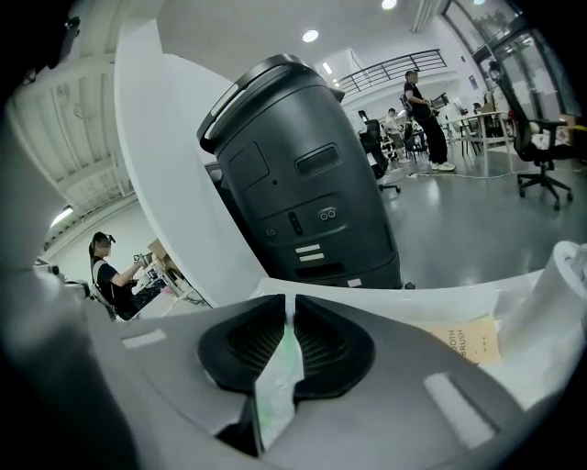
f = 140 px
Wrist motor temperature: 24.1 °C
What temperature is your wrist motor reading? 24.1 °C
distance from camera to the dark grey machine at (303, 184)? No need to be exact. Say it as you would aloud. Forty-one centimetres
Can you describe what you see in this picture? A wide-angle view past black gripper fingers shows a large dark machine beside a white pillar in a bright indoor workspace, with people, tables and office chairs in the background.
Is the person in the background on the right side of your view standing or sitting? Standing
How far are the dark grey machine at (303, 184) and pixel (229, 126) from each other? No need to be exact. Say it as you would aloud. Thirty-four centimetres
